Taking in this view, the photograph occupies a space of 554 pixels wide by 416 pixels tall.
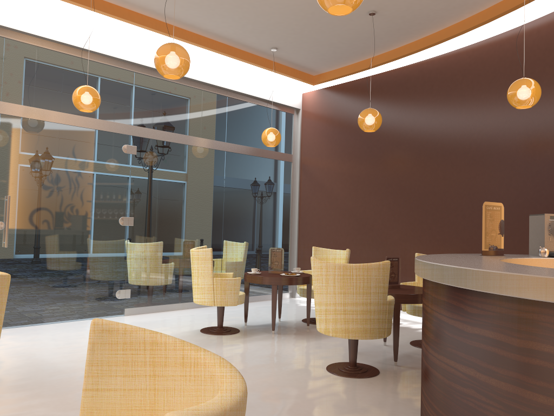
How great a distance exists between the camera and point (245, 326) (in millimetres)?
6118

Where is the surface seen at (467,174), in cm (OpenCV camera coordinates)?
(253, -45, 638)

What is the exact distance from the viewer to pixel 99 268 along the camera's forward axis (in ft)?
20.9

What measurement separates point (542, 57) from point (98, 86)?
550 centimetres

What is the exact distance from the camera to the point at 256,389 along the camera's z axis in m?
3.75

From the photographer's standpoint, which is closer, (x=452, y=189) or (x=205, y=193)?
(x=452, y=189)

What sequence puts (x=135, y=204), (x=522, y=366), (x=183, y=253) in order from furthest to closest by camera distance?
(x=183, y=253)
(x=135, y=204)
(x=522, y=366)

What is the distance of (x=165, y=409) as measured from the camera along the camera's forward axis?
108 centimetres

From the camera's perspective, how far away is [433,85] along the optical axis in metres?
6.91

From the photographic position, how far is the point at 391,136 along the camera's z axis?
7.45 metres

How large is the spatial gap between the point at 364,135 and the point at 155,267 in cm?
390

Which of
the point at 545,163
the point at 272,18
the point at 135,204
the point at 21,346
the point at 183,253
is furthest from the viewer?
the point at 183,253

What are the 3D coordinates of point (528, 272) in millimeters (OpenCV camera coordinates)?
(1082, 278, 2065)

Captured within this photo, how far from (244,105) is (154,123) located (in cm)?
178

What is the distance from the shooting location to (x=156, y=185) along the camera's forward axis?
6959 mm

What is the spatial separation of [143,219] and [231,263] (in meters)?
1.76

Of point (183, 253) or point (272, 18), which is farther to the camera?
point (183, 253)

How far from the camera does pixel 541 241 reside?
384 centimetres

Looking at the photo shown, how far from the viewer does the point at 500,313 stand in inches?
83.9

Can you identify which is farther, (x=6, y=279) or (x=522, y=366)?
(x=6, y=279)

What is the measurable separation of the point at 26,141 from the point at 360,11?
4392 mm

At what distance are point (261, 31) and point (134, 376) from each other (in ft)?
20.5

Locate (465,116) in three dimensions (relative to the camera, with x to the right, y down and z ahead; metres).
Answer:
(2.53, -1.23, 6.45)
